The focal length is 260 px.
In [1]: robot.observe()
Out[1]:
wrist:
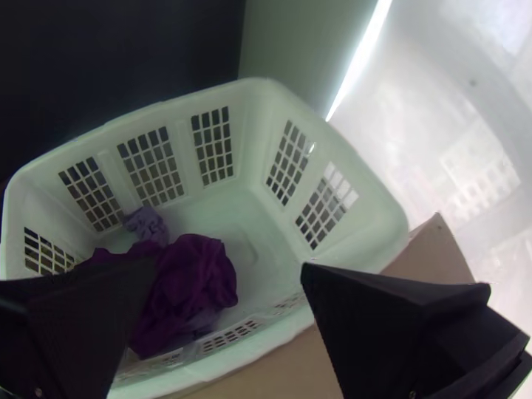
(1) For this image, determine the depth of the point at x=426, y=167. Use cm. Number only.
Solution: 53.5
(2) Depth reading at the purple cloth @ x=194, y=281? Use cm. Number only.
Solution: 37.3
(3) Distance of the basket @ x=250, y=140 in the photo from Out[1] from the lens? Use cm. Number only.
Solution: 55.5
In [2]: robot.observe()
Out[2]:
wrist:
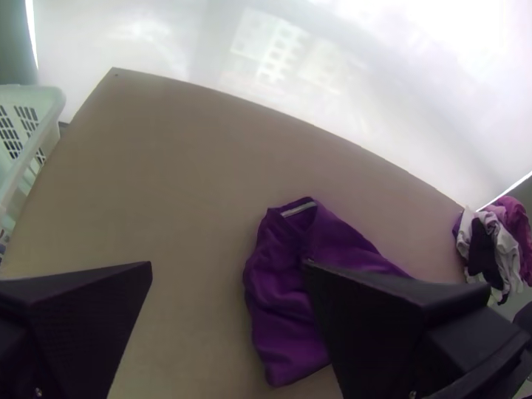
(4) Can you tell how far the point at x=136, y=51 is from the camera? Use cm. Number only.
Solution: 52.4
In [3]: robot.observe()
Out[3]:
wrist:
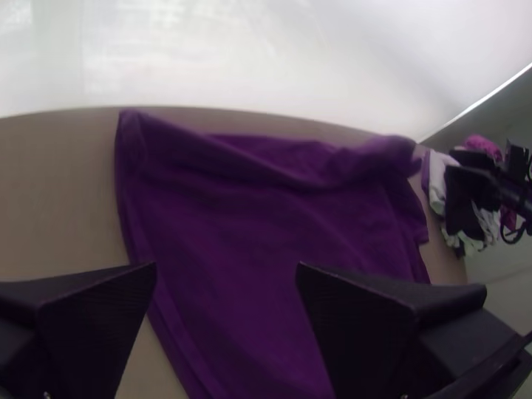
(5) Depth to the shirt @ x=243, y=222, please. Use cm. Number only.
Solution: 26.5
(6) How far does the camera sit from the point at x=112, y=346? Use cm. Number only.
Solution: 6.1
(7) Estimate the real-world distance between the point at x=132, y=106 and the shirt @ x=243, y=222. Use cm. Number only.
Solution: 19.1
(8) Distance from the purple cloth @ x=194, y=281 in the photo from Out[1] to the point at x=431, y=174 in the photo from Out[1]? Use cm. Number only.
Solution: 57.5
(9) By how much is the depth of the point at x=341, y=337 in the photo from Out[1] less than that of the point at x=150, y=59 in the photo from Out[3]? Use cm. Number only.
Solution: 27.6
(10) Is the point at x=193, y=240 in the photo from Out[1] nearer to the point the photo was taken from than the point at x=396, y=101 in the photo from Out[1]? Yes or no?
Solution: yes
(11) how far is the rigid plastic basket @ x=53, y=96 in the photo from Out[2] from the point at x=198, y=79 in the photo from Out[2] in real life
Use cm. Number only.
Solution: 39.5
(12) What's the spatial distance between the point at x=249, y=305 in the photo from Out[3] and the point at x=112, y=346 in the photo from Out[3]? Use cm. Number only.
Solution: 18.7
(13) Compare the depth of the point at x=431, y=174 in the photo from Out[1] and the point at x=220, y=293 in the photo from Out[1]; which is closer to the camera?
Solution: point at x=220, y=293 in the photo from Out[1]
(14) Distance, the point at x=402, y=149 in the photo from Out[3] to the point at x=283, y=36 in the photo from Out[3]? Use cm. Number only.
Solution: 30.1
